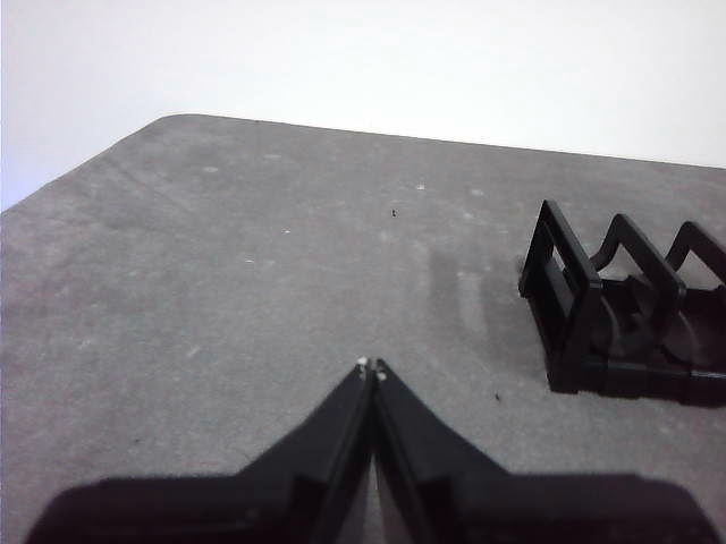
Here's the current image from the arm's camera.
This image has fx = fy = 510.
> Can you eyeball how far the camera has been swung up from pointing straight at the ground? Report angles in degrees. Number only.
59
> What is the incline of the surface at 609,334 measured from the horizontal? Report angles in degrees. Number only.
11
